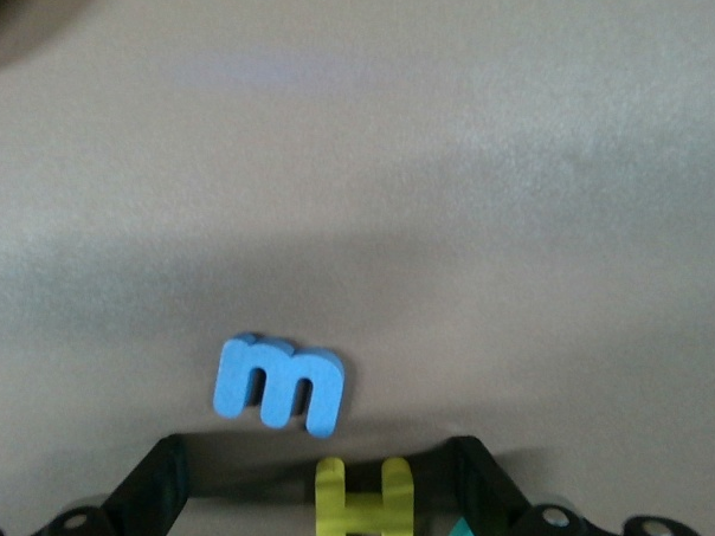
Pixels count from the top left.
**Depth reading at the point at <480, 37>?**
128 mm

**What depth would a depth sensor at the camera report for the point at <691, 116>?**
128 mm

**How far is the point at <358, 17> away from the point at <253, 428>?**
125 mm

**The point at <264, 298> is how far from the camera?**
137 mm

**Compute the depth of the point at <253, 428> in camera coordinates.**
141 mm

**I'm wondering how far the point at <691, 116> is from the point at <264, 298>.**
132 mm

